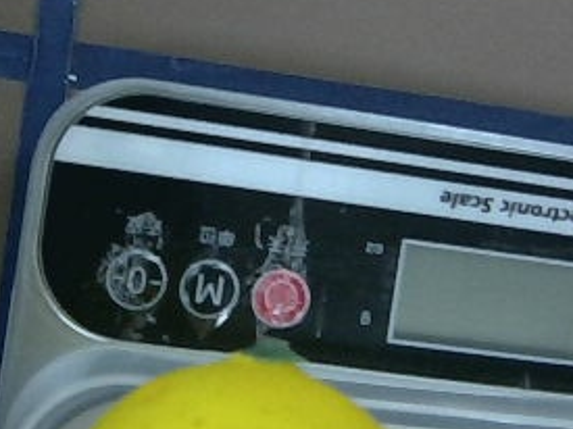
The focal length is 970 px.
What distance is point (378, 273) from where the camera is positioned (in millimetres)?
212

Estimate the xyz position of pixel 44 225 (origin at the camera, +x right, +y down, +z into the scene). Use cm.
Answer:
(-5.0, 0.2, 19.7)

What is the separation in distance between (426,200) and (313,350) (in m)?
0.041

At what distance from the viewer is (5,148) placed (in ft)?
0.689

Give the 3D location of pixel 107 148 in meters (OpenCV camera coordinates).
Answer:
(-0.037, -0.014, 0.199)

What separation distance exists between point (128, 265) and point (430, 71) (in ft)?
0.281

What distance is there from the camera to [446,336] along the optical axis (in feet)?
0.711

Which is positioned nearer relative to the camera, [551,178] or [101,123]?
[101,123]

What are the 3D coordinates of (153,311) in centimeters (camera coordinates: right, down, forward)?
(-2.8, 2.0, 20.2)

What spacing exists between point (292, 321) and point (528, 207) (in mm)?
58

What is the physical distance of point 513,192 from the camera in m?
0.219

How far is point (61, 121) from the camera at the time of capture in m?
0.198

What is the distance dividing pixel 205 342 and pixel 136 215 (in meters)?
0.031

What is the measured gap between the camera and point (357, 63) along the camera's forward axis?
0.744 feet

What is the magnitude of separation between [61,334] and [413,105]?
0.097m

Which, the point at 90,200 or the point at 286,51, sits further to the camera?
the point at 286,51

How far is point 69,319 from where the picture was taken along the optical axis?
198 millimetres

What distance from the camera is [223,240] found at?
0.205m

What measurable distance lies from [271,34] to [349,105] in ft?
0.080

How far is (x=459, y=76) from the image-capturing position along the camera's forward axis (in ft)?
0.763
